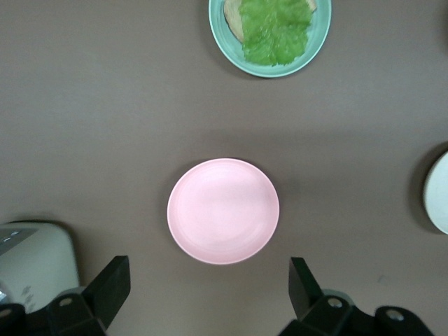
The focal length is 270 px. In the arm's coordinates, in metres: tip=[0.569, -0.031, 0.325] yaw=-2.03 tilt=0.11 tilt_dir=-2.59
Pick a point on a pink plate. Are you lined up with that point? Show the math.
Pink plate: at (225, 208)
Spot straight below the gripper: (204, 179)
Gap right in the picture ≈ 0.037 m
Gap up in the picture ≈ -0.055 m
Picture right, in the arm's axes = (cos(yaw), sin(yaw)) = (cos(-2.03), sin(-2.03)) = (-0.443, -0.896)
Picture up, in the arm's axes = (-sin(yaw), cos(yaw)) = (0.896, -0.443)
Move = gap right * picture right + gap up * picture up = 0.037 * (-0.443, -0.896) + (-0.055) * (0.896, -0.443) = (-0.066, -0.009) m
Goal = tip + move = (0.569, -0.031) + (-0.066, -0.009) = (0.503, -0.040) m
Distance to move = sqrt((-0.066)^2 + (-0.009)^2) = 0.067 m
Lined up (within 0.02 m)? 0.067 >= 0.02, so no
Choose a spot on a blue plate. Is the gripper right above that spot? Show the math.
Blue plate: at (231, 47)
Spot straight below the gripper: (204, 179)
Gap right in the picture ≈ 0.051 m
Gap up in the picture ≈ 0.222 m
Picture right, in the arm's axes = (cos(yaw), sin(yaw)) = (cos(-2.03), sin(-2.03)) = (-0.443, -0.896)
Picture up, in the arm's axes = (-sin(yaw), cos(yaw)) = (0.896, -0.443)
Move = gap right * picture right + gap up * picture up = 0.051 * (-0.443, -0.896) + 0.222 * (0.896, -0.443) = (0.176, -0.144) m
Goal = tip + move = (0.569, -0.031) + (0.176, -0.144) = (0.745, -0.175) m
Distance to move = sqrt(0.176^2 + (-0.144)^2) = 0.227 m
Lined up (within 0.02 m)? 0.227 >= 0.02, so no
